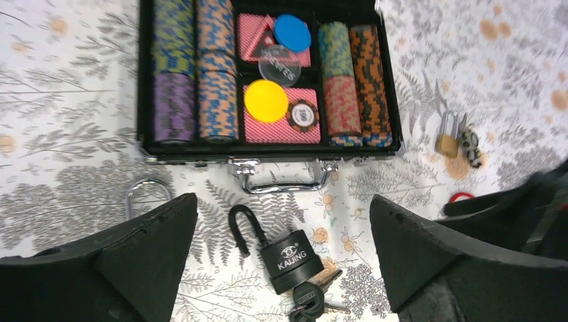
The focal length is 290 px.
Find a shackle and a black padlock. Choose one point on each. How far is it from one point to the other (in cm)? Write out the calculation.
Shackle: at (239, 208), depth: about 29.9 cm
Black padlock: at (293, 261), depth: about 29.5 cm
Offset across the image: about 7.8 cm
Depth offset = 29.9 - 29.5 = 0.4 cm
Total distance = sqrt(offset across the image^2 + depth offset^2) = sqrt(7.8^2 + 0.4^2) = 7.8 cm
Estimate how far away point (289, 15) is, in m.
0.36
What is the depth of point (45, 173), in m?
0.27
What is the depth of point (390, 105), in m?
0.36
